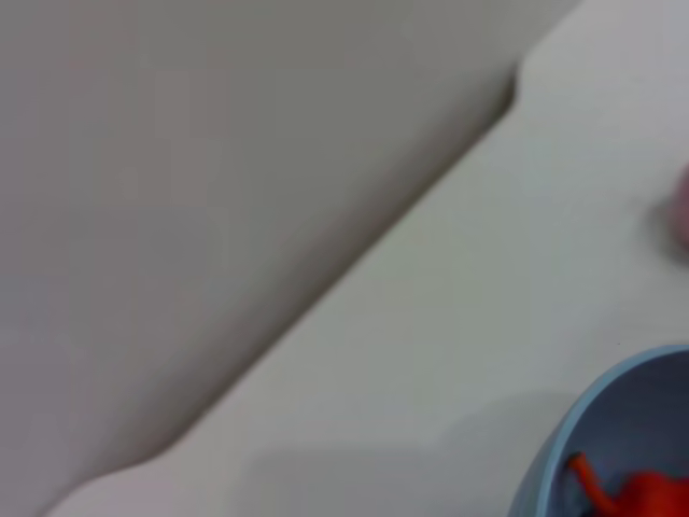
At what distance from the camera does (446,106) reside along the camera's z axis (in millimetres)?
445

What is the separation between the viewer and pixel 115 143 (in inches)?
10.39

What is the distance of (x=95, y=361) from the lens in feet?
1.03

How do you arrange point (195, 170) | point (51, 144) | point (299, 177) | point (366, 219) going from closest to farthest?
point (51, 144), point (195, 170), point (299, 177), point (366, 219)

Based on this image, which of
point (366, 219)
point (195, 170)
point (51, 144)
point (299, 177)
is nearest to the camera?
point (51, 144)

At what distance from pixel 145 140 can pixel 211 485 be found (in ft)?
0.56

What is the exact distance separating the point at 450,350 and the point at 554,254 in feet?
0.28

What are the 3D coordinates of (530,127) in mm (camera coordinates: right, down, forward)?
(128, -89, 438)

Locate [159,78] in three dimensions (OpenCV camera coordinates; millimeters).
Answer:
(-71, -73, 264)

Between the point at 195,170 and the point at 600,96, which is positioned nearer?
the point at 195,170

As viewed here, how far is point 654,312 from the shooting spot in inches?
13.47

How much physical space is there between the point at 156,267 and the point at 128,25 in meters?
0.12

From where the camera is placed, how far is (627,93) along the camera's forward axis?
44.3 centimetres

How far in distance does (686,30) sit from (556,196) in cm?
18.7

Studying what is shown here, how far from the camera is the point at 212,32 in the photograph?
272mm

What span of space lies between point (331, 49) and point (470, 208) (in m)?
0.14

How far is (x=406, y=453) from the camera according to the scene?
0.32 m

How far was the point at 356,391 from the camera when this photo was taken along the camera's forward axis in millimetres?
342

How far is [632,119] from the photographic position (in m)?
0.43

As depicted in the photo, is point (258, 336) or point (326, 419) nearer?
point (326, 419)

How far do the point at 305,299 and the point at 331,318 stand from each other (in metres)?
0.06

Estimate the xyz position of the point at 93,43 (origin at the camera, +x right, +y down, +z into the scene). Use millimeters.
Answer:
(-87, -78, 236)
